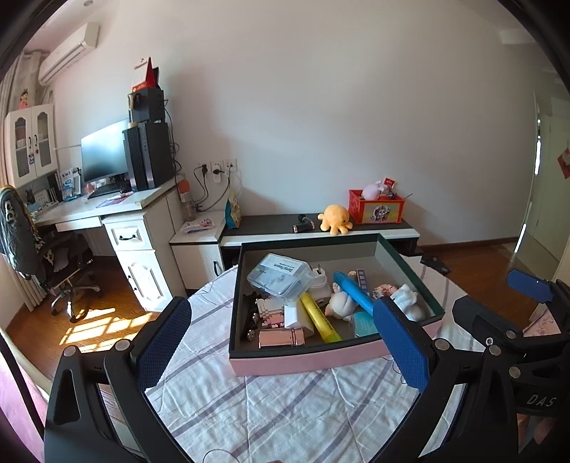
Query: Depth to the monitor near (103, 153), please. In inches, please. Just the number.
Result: 41.9
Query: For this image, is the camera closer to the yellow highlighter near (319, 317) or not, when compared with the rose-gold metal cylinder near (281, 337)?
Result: no
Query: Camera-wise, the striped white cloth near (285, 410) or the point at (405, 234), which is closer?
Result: striped white cloth near (285, 410)
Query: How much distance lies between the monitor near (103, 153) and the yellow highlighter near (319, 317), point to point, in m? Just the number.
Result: 1.633
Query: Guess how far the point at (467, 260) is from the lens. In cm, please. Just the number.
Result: 148.8
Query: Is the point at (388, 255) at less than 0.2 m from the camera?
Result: no
